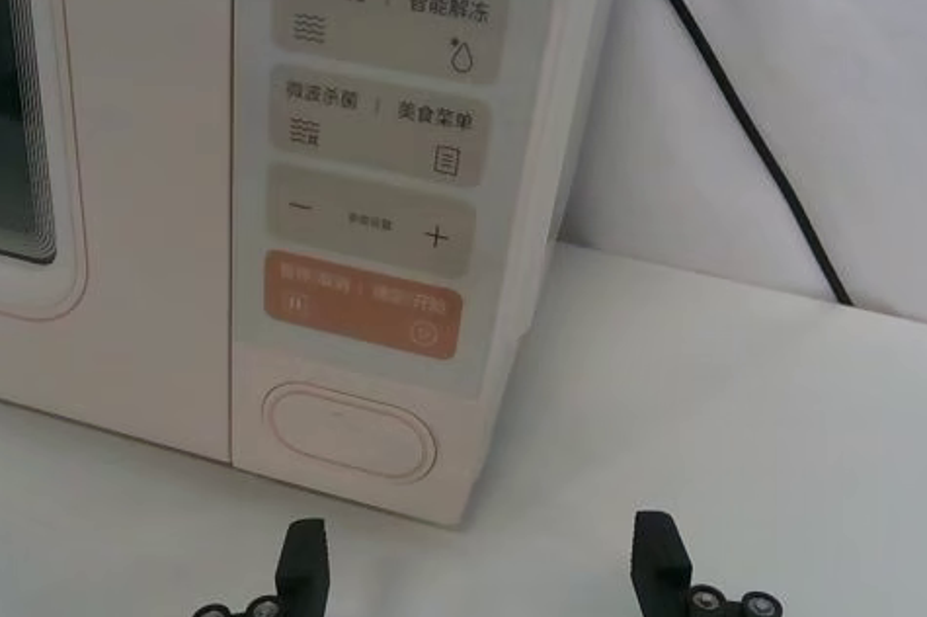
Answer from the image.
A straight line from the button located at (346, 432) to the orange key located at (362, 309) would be 45 mm long.
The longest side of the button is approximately 55 mm.
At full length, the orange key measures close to 58 mm.
